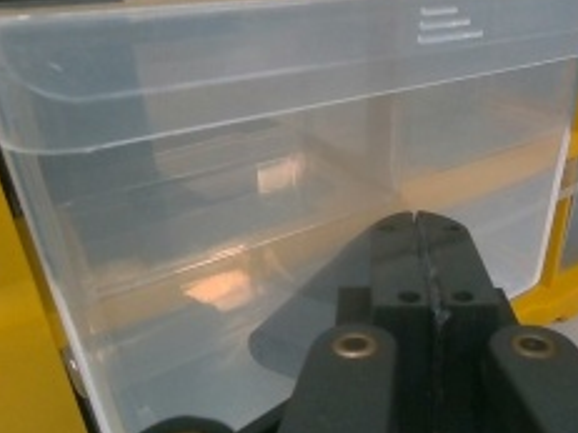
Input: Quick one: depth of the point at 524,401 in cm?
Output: 6 cm
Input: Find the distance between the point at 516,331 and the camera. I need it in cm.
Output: 8 cm
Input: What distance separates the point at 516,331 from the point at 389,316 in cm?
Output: 2 cm
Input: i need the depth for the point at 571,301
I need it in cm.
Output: 30 cm
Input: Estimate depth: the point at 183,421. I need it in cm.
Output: 7 cm
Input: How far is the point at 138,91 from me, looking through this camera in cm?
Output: 8 cm
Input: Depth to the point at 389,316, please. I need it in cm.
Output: 8 cm
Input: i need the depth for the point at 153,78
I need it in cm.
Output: 8 cm
